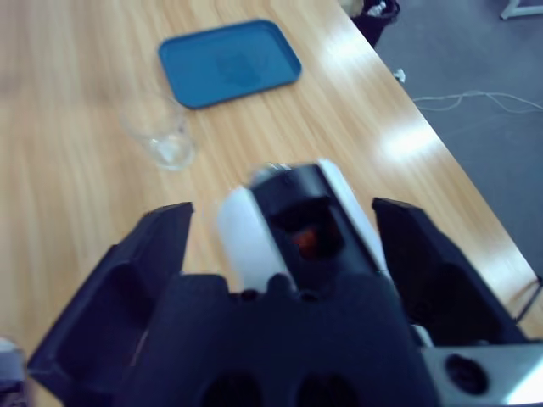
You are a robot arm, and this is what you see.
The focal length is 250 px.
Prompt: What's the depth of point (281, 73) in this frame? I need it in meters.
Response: 0.481 meters

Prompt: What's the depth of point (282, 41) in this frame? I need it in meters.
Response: 0.506 meters

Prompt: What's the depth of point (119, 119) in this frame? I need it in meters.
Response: 0.419 meters

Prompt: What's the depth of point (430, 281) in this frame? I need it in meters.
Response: 0.078 meters

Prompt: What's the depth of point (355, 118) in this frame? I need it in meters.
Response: 0.461 meters

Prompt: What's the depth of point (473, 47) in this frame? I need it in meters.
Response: 1.782 meters

